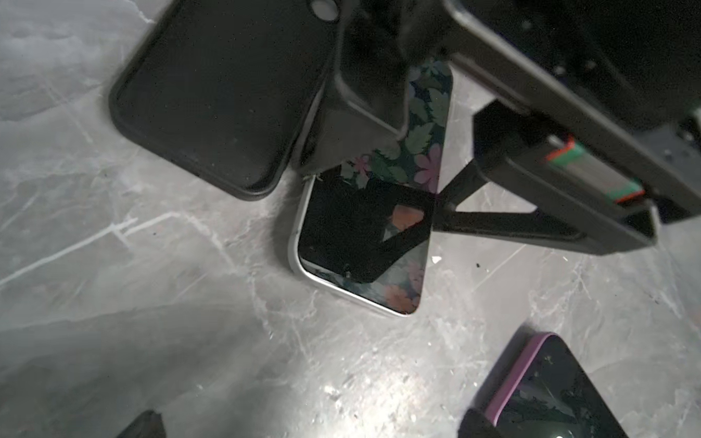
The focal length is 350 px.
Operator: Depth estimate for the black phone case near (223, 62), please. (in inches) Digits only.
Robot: 6.4
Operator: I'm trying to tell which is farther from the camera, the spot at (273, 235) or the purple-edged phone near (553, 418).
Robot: purple-edged phone near (553, 418)
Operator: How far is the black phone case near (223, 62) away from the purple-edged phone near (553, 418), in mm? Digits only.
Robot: 234
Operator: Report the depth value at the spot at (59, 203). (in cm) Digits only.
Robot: 11.9
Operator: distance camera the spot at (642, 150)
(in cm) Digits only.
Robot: 8.2
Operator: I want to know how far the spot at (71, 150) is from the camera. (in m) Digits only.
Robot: 0.125
